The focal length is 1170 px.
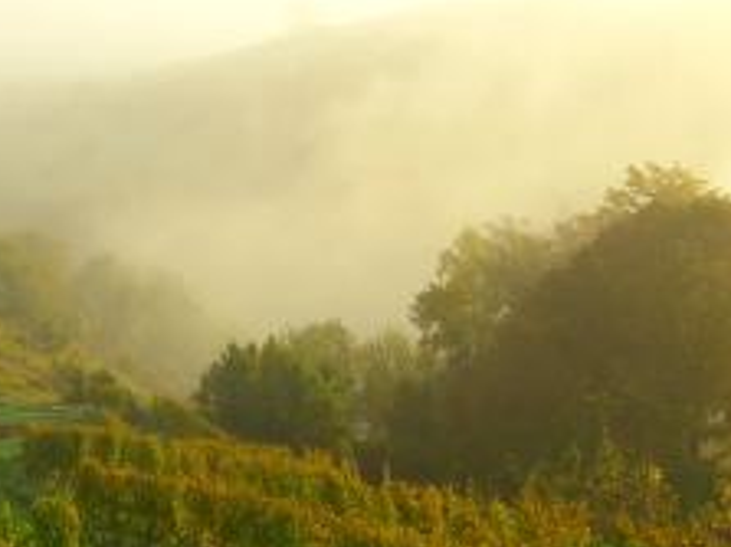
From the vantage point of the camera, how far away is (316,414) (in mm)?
66393

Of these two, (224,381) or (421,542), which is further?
(224,381)

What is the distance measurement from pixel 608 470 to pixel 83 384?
37.6 metres

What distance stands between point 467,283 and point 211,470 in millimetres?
32533

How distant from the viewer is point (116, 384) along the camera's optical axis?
75.8 meters

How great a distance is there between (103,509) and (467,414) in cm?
2688

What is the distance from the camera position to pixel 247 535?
3539 centimetres

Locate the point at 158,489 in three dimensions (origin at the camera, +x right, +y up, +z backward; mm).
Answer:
(-6962, -7308, -38474)

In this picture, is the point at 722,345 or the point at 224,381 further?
the point at 224,381

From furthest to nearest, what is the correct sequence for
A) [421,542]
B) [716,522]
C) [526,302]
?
1. [526,302]
2. [716,522]
3. [421,542]

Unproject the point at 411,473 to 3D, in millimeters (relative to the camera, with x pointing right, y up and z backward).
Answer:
(2313, -11188, -65874)

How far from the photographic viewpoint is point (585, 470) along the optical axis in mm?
57298

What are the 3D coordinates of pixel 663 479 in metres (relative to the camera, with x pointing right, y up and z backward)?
(13.54, -9.71, -57.17)

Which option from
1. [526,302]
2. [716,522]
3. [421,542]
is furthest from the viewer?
[526,302]

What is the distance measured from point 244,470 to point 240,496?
25.2 ft

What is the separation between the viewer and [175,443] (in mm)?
49753

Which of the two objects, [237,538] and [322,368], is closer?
[237,538]

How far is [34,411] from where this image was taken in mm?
68506

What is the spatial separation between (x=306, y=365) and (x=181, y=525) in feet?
102

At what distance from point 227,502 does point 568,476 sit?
73.5 feet

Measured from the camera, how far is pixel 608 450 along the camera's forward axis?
174 ft

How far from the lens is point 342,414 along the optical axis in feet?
219

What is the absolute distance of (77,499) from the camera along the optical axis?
42.3 m
